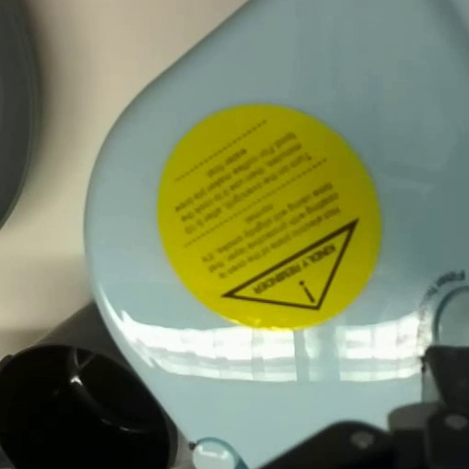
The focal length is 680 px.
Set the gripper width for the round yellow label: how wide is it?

6.3 cm.

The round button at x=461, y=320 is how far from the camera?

18.7 cm.

